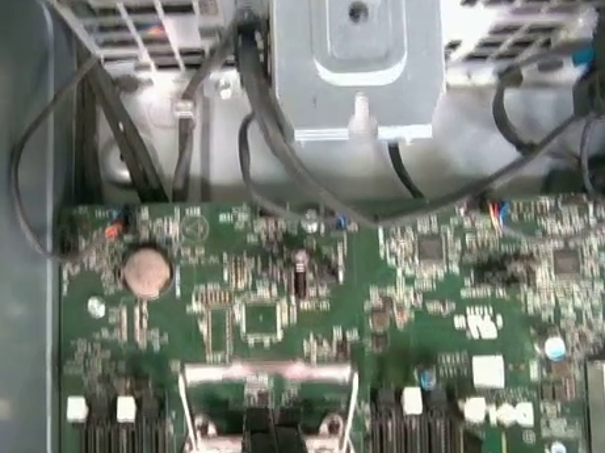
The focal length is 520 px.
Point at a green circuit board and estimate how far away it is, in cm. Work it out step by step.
Position in the image: (462, 314)
Opposite edges: (59, 346), (587, 373)
Apparent size = √((587 - 59)² + (373 - 346)²) = 529 px
Physical size ≈ 22.7 cm
Distance from the camera = focal length × physical size / apparent size = 520 × 22.7 / 529 = 22.3 cm
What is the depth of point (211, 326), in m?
0.226
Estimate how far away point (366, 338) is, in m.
0.223
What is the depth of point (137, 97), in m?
0.251
